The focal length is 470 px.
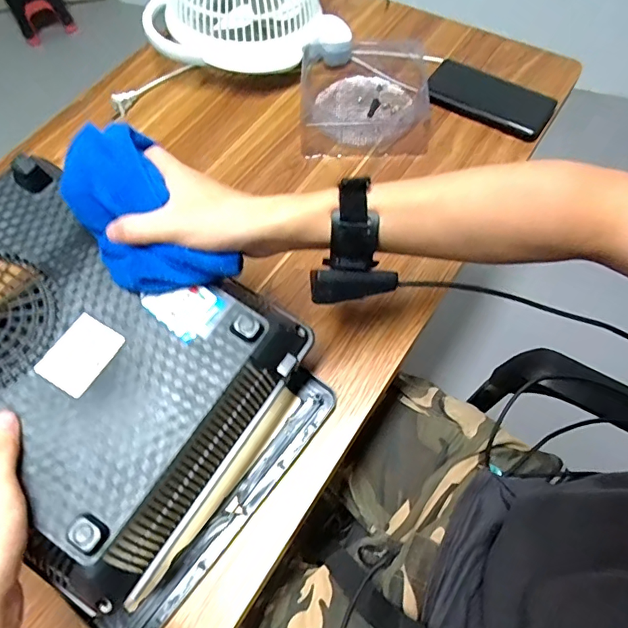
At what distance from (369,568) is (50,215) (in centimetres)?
53.0

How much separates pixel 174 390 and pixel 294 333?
0.111 meters

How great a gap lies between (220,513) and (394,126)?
0.515m

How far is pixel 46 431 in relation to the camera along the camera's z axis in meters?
0.343

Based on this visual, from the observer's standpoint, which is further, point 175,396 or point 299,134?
point 299,134

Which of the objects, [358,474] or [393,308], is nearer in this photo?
[393,308]

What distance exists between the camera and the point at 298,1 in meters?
0.677

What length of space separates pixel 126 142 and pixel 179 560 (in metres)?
0.351

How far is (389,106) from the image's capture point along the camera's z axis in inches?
26.55

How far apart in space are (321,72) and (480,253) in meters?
0.491

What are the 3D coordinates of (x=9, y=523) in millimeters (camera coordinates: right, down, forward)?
(-190, 131, 295)

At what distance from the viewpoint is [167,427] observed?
1.151 feet

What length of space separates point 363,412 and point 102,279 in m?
0.274

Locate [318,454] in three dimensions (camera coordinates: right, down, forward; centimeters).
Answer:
(0.4, 13.9, 47.1)

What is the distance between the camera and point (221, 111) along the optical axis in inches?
28.88

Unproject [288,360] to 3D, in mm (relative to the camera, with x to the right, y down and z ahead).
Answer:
(-22, 40, 404)

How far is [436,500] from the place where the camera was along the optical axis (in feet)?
1.936

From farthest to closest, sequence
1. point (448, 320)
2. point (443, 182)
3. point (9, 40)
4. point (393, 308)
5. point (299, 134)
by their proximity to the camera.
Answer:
point (9, 40) → point (448, 320) → point (299, 134) → point (393, 308) → point (443, 182)

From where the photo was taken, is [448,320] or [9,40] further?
[9,40]

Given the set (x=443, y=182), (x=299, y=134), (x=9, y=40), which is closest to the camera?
(x=443, y=182)

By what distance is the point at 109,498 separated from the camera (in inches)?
12.97

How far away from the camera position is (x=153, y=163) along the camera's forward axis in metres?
0.397

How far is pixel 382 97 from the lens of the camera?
2.223ft
